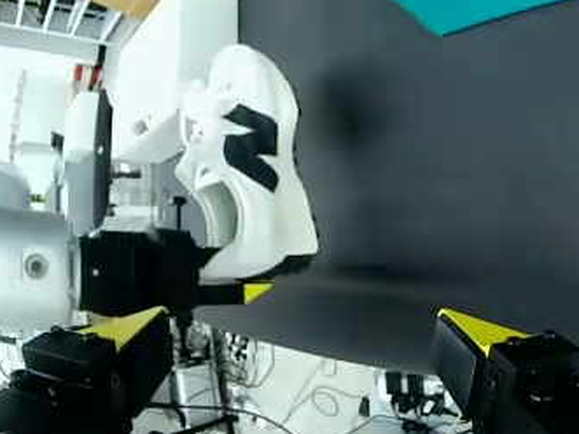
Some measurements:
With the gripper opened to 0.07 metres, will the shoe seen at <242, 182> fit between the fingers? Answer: No.
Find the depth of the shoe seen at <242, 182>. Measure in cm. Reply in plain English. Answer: The shoe seen at <242, 182> has a depth from the camera of 35.7 centimetres.
